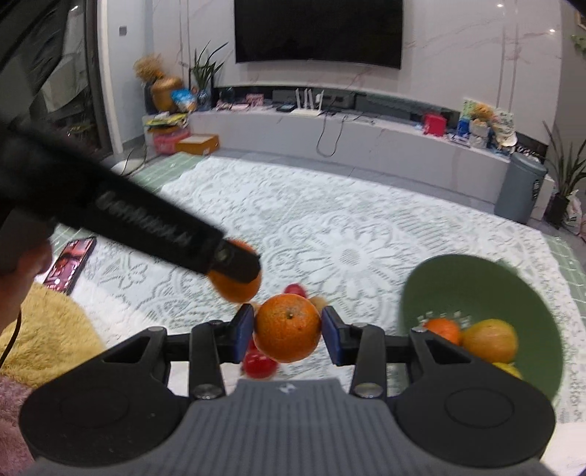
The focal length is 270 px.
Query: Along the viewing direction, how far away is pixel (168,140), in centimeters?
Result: 200.3 cm
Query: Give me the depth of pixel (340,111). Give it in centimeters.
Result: 181.5 cm
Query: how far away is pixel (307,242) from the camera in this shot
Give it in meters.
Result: 0.418 m
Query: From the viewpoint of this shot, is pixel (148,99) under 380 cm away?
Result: yes
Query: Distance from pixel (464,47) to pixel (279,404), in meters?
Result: 2.035 m
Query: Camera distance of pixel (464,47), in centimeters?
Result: 119.3 cm
